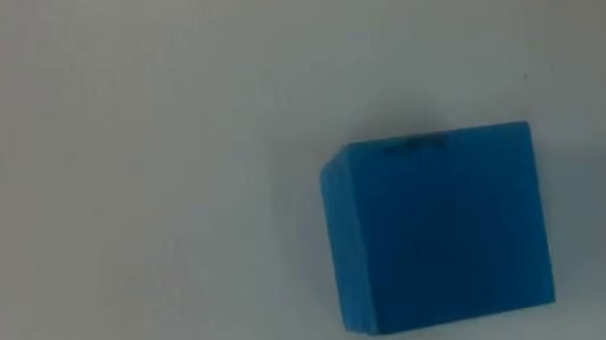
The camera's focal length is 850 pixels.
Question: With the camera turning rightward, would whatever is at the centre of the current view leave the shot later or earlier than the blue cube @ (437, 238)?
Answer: Earlier.

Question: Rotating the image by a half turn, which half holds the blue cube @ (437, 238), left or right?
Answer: Left.

